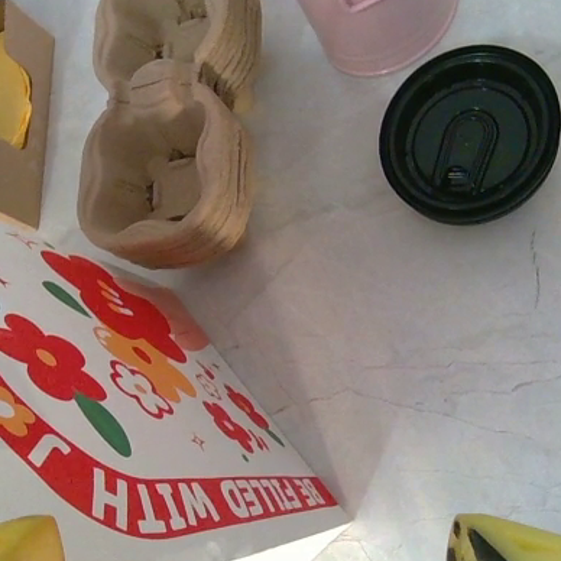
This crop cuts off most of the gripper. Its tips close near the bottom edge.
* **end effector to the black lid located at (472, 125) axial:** 262 millimetres
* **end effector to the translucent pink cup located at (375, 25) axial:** 311 millimetres
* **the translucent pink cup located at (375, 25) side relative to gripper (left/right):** Right
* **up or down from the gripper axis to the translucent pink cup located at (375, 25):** Up
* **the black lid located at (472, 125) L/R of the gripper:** Right
